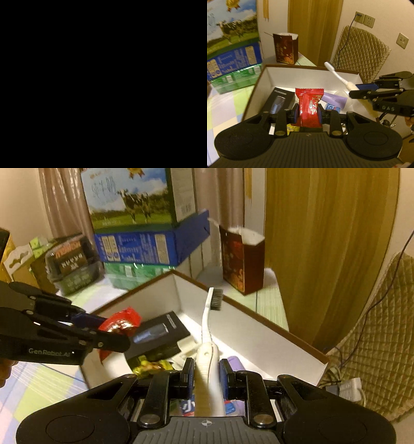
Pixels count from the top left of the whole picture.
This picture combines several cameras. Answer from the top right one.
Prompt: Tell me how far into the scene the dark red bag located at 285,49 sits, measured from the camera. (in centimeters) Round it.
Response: 42 centimeters

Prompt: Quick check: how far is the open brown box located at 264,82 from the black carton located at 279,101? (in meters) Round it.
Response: 0.08 meters

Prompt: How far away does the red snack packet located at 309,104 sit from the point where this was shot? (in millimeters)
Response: 137 millimeters

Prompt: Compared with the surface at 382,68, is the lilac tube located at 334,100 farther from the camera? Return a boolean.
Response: False

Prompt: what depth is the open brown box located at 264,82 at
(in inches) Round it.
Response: 12 inches

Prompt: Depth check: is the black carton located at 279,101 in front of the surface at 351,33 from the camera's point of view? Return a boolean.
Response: True

